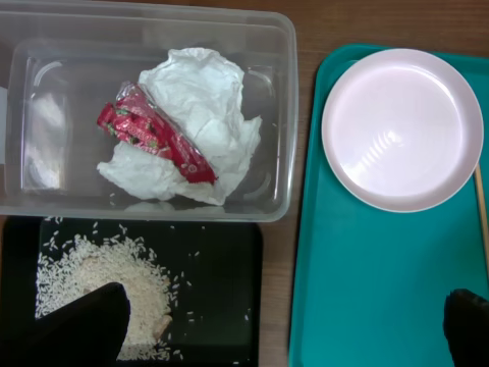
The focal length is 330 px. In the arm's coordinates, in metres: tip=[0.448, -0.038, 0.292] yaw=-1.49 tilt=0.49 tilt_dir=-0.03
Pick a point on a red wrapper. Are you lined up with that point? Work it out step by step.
Red wrapper: at (131, 120)
Spot straight below the gripper: (272, 221)
Gap right in the image ≈ -0.150 m
Gap up in the image ≈ 0.106 m
Image right, in the arm's axes = (cos(yaw), sin(yaw)) = (cos(-1.49), sin(-1.49)) = (0.081, -0.997)
Image up, in the arm's axes = (-sin(yaw), cos(yaw)) = (0.997, 0.081)
Move = gap right × image right + gap up × image up = -0.150 × (0.081, -0.997) + 0.106 × (0.997, 0.081) = (0.094, 0.158) m
Goal = tip + move = (0.448, -0.038) + (0.094, 0.158) = (0.542, 0.120) m
Length of the move = √(0.094² + 0.158²) = 0.184 m
Lined up (within 0.02 m)? 0.184 ≥ 0.02, so no
